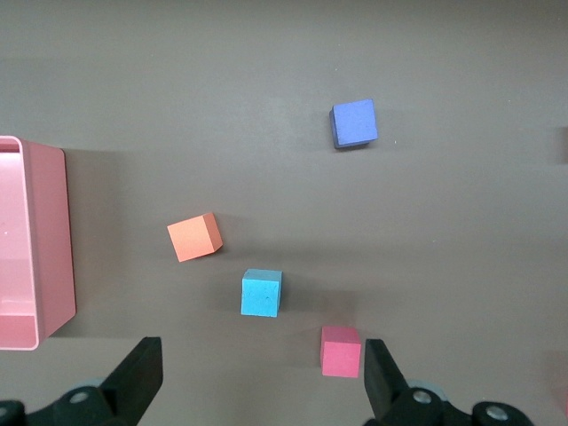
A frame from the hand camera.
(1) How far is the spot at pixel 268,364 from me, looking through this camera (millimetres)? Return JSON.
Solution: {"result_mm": 622}
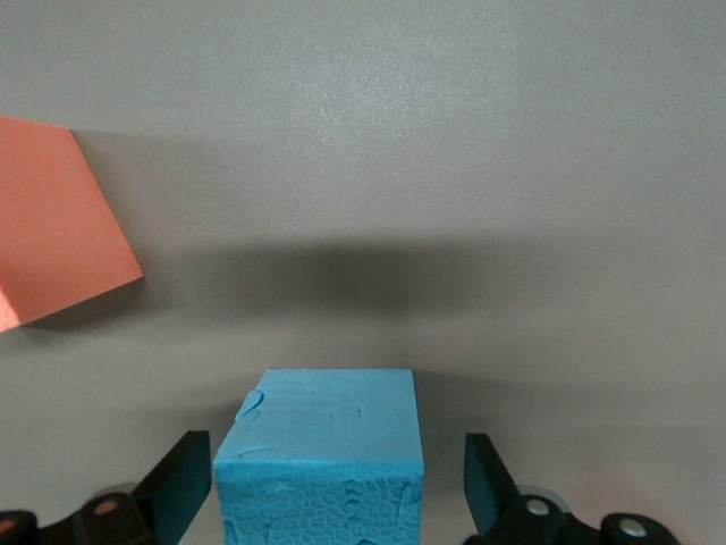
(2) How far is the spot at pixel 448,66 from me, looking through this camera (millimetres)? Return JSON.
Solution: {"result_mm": 153}
